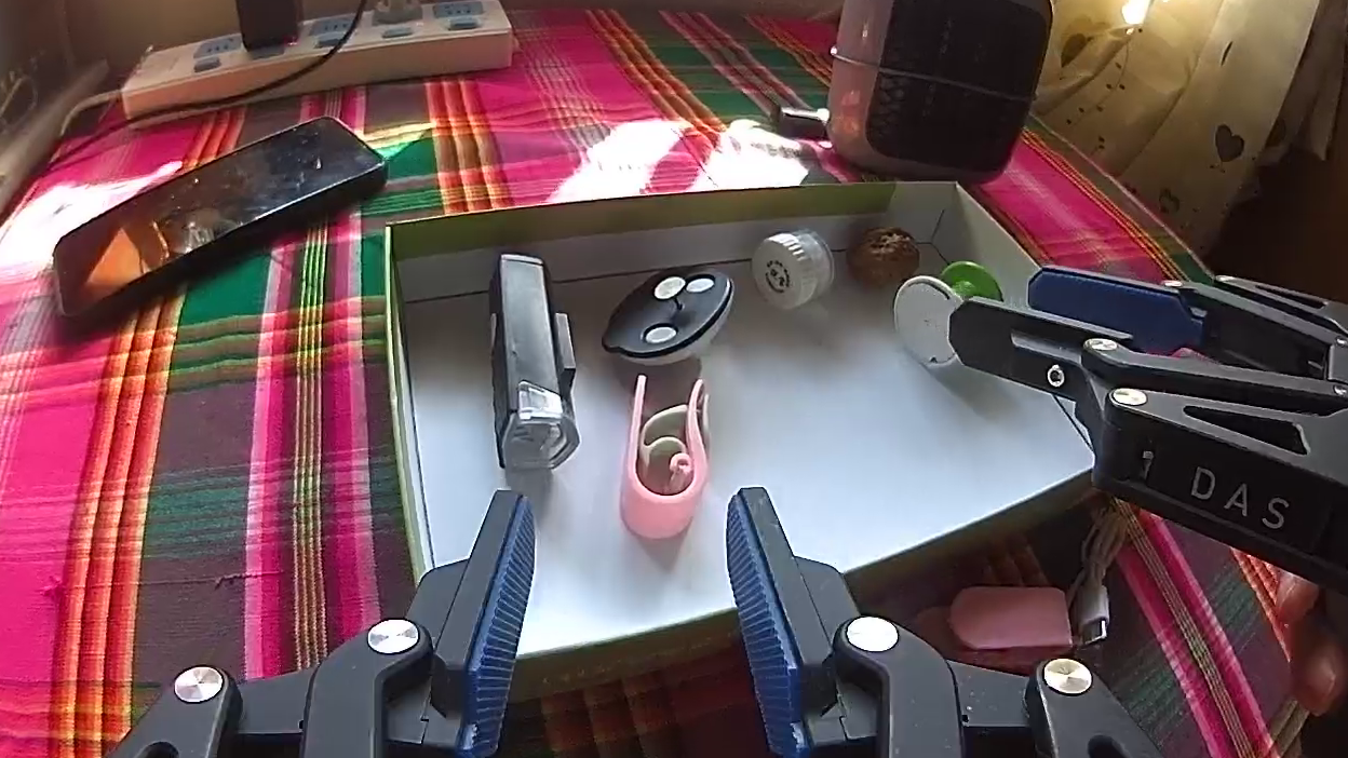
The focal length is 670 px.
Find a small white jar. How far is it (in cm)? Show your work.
Pixel: (793, 267)
Opposite edges: (755, 281), (832, 256)
Size in the image = √((832 - 755)² + (281 - 256)²) = 81 px
Real size ≈ 3.0 cm
Depth = focal length × real size / size in the image = 670 × 3.0 / 81 = 24.8 cm
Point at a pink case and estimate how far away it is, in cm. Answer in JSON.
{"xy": [1006, 616], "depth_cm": 14.3}
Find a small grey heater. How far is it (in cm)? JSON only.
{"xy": [935, 59], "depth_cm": 28.2}
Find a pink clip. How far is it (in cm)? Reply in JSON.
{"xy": [665, 459], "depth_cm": 18.3}
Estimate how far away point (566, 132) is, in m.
0.328
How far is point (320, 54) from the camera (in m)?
0.338
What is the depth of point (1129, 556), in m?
0.181
